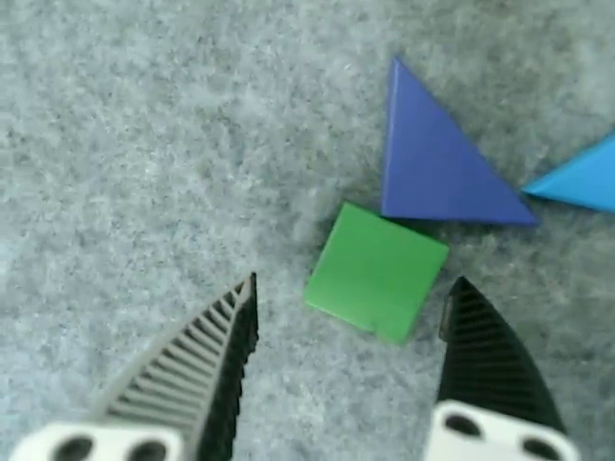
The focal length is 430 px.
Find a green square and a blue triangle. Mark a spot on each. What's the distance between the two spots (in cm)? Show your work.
Green square: at (375, 274), depth ≈ 13.7 cm
Blue triangle: at (438, 178), depth ≈ 13.2 cm
Offset across the image ≈ 3.5 cm
Depth offset = 13.7 - 13.2 = 0.5 cm
Distance = √(offset across the image² + depth offset²) = √(3.5² + 0.5²) = 3.5 cm
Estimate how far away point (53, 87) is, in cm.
14.6
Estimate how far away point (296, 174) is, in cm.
14.4
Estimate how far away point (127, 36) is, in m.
0.14
